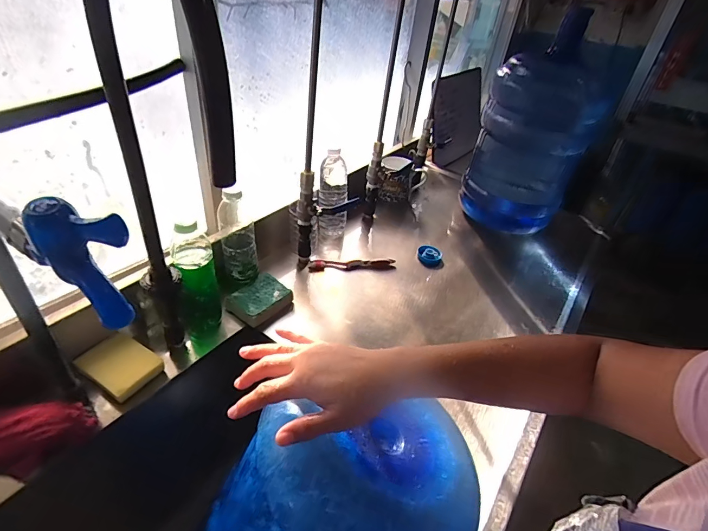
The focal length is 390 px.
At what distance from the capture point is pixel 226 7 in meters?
0.635

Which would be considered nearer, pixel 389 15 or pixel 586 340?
pixel 586 340

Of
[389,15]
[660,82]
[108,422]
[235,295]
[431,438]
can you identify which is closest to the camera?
[431,438]

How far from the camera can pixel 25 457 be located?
0.470 m

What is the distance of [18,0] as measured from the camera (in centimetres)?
47.0

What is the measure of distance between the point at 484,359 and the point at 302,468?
0.198 metres

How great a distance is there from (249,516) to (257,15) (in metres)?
0.744

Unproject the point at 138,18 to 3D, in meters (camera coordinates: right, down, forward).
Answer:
(-0.301, -0.346, 0.551)

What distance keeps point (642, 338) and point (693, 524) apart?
1.902 metres

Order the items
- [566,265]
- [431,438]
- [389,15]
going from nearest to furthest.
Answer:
[431,438] < [389,15] < [566,265]

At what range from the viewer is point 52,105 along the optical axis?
0.512m

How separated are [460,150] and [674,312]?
1322 millimetres

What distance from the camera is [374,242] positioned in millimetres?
1060

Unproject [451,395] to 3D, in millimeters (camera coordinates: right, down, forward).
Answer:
(95, 128, 386)

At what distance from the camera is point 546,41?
1651 millimetres

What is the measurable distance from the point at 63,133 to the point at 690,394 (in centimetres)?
77.3

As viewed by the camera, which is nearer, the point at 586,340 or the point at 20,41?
the point at 586,340

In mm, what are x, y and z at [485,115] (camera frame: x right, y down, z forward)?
(319, -363, 957)

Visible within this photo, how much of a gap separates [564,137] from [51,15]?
90.7 centimetres

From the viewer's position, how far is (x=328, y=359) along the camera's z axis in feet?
1.207

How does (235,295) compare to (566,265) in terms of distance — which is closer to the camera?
(235,295)

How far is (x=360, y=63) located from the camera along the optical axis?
3.005 feet

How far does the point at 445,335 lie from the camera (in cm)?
73.4
